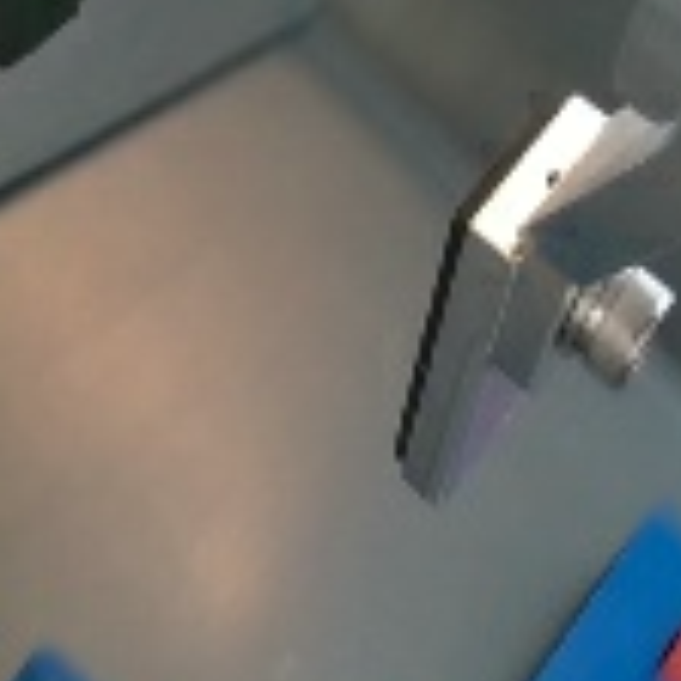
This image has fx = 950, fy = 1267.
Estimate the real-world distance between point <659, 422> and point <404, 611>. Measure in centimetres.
18.3 centimetres
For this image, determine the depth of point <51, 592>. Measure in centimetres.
34.7 centimetres
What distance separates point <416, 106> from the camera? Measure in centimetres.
58.3 centimetres
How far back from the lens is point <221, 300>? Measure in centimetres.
45.4 centimetres
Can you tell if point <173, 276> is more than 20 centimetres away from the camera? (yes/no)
Yes
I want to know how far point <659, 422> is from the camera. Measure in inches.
20.3 inches
